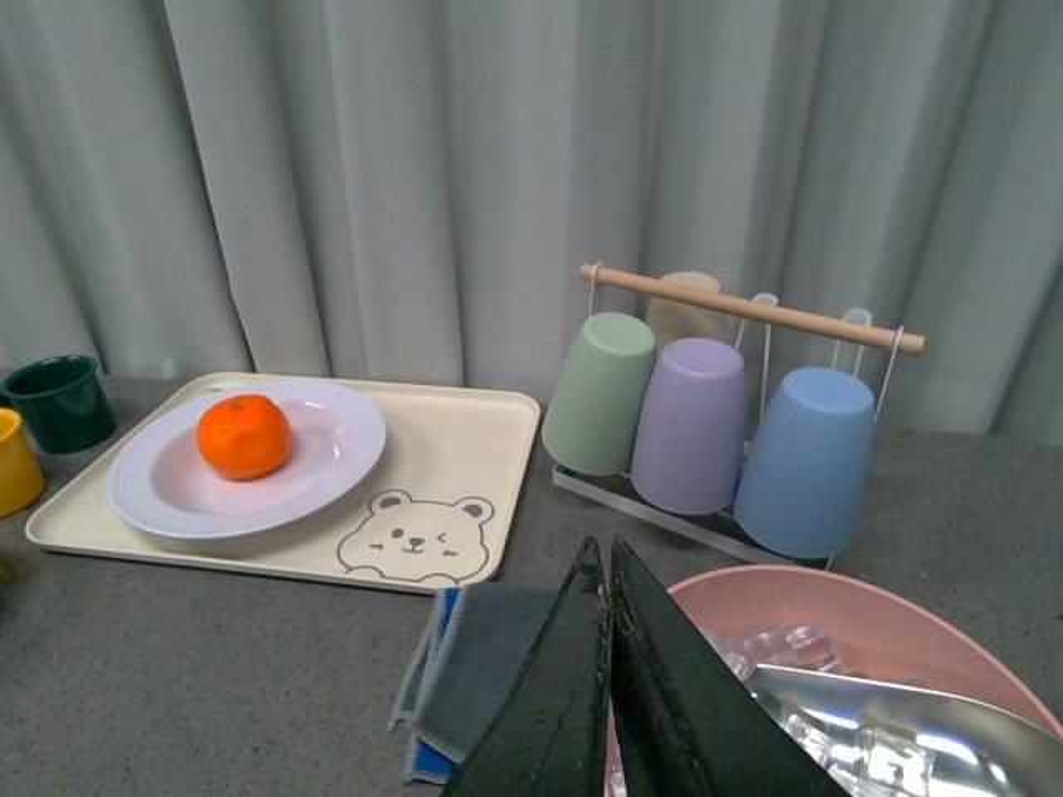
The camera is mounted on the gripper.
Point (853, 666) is 6.2 cm above the tabletop.
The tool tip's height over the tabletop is 28.8 cm.
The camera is 35.9 cm above the tabletop.
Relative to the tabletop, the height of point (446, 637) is 2.6 cm.
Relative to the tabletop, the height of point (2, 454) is 5.2 cm.
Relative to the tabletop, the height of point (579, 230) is 19.2 cm.
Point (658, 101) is 29.4 cm above the tabletop.
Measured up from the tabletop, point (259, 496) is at 0.0 cm.
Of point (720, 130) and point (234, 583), point (720, 130) is higher.
